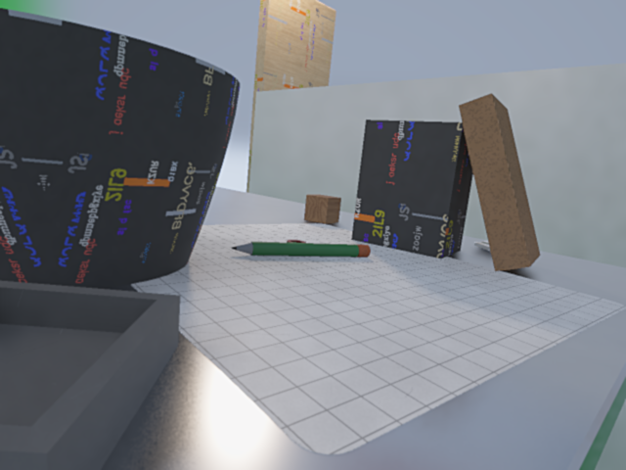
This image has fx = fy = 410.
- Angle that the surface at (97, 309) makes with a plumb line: 0°
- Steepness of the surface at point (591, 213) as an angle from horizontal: 90°
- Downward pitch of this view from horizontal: 10°
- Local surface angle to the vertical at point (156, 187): 13°
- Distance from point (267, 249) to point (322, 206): 23.0 centimeters
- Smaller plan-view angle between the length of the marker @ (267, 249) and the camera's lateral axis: 21°
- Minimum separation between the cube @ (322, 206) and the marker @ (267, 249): 17.9 centimeters
